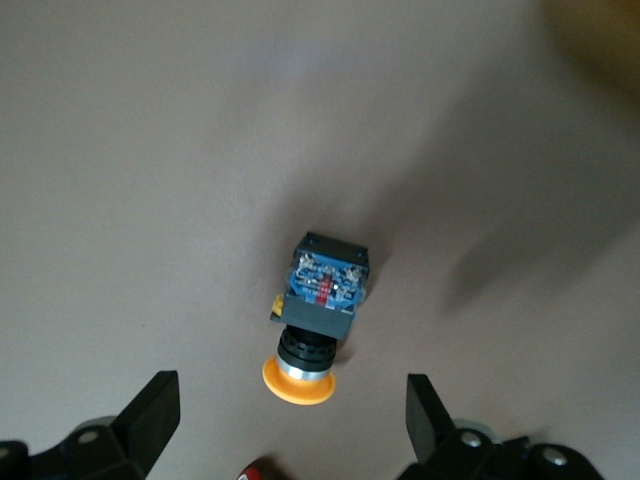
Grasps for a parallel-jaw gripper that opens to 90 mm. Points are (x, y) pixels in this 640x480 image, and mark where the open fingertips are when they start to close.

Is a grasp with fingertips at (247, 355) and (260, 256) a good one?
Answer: No

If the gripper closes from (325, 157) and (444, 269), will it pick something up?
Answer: No

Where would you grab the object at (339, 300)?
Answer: [[266, 262], [384, 292]]

